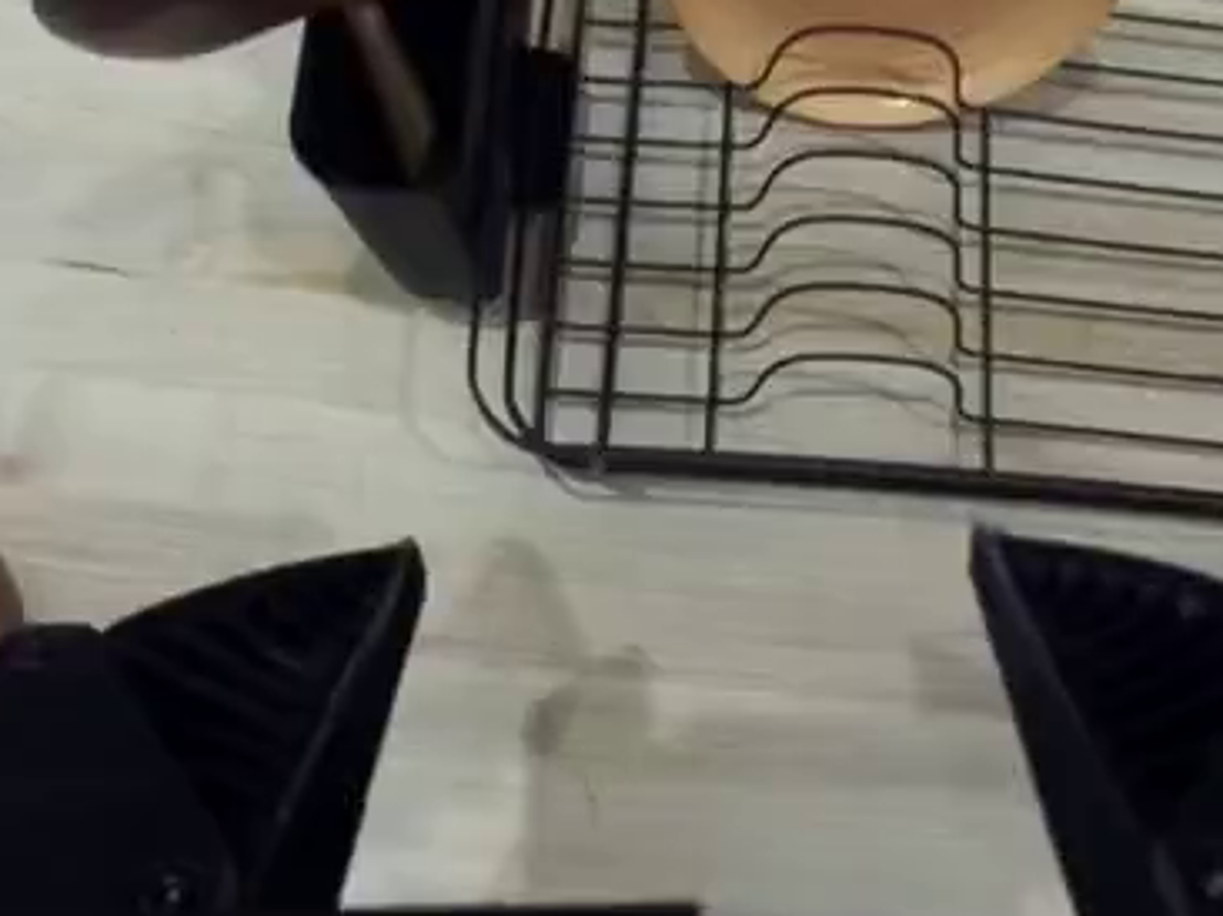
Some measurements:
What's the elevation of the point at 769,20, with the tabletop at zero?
It's 0.038 meters up.
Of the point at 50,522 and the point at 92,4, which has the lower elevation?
The point at 50,522 is lower.
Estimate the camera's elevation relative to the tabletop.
It's 0.465 meters up.
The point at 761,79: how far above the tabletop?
It's 0.021 meters up.
